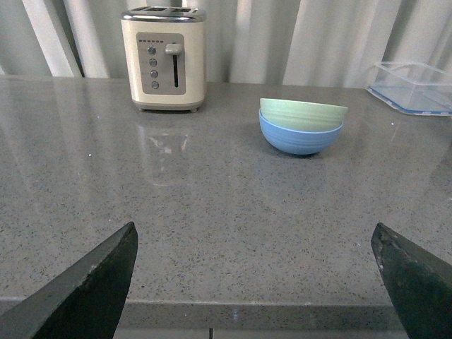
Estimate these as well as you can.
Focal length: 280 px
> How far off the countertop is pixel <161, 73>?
Its height is 8.7 cm.
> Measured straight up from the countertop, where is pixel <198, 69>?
It's 9.2 cm up.
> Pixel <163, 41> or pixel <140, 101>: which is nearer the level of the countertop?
Pixel <140, 101> is lower.
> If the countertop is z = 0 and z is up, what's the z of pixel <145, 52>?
Its height is 12.3 cm.
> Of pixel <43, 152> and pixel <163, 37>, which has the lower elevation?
Pixel <43, 152> is lower.
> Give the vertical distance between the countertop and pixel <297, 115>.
Its height is 5.3 cm.
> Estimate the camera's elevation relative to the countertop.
The camera is at 21.8 cm.
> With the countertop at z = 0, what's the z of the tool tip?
The drop is 14.5 cm.
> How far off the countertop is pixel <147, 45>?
Its height is 13.5 cm.
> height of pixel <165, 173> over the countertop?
Its height is 0.0 cm.
